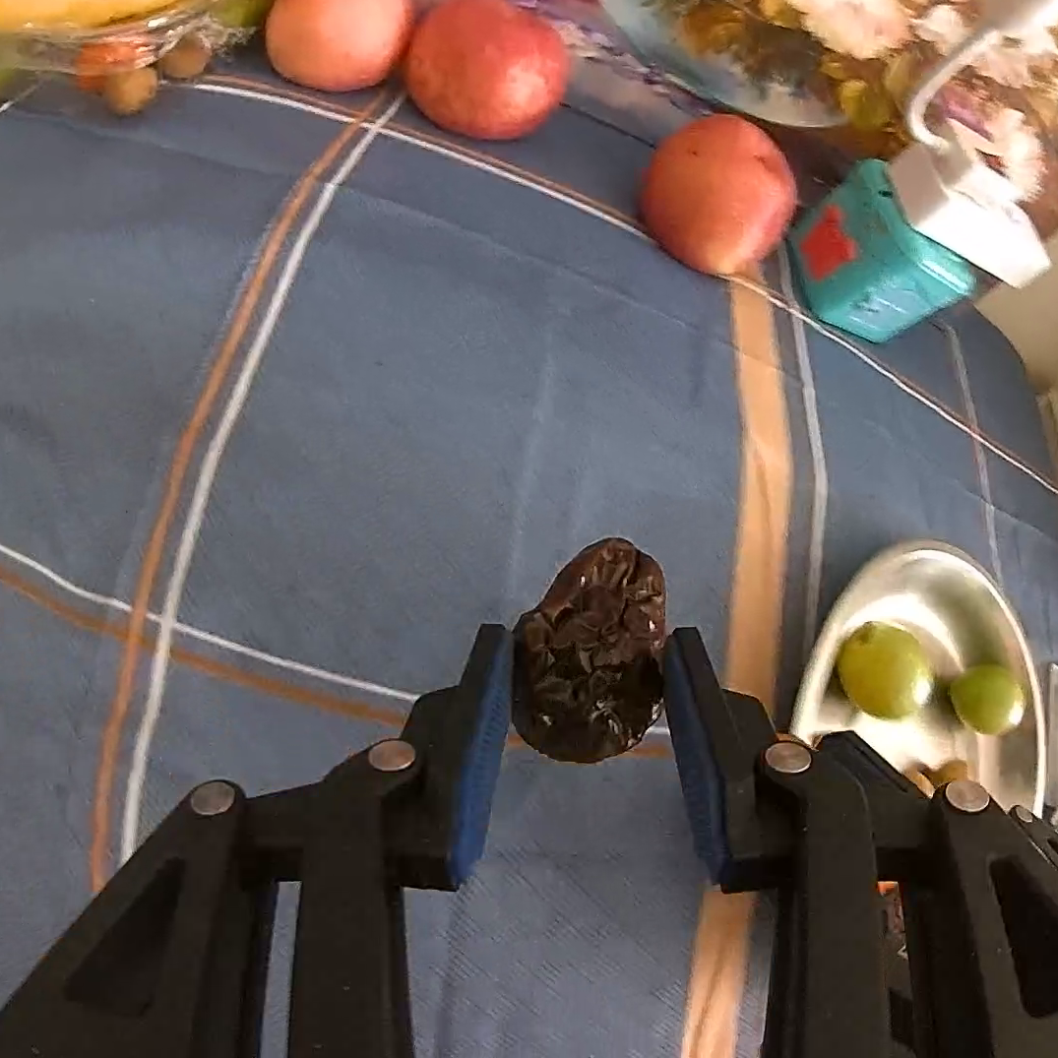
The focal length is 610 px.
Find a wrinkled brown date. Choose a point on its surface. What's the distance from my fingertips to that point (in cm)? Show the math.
Where the fingertips would meet: pixel (578, 638), depth: about 13.1 cm
Wrinkled brown date: pixel (590, 680), depth: about 12.0 cm
Ahead = object depth - fingertip depth = 12.0 - 13.1 = -1.1 cm
Right of the fingertips: about 0.2 cm
Down from the fingertips: about 0.7 cm
Straight-line distance = sqrt(ahead^2 + right^2 + down^2) = sqrt((-1.1)^2 + 0.2^2 + 0.7^2) = 1.3 cm
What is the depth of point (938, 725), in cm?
26.1
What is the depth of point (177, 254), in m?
0.170
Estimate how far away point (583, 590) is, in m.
0.132
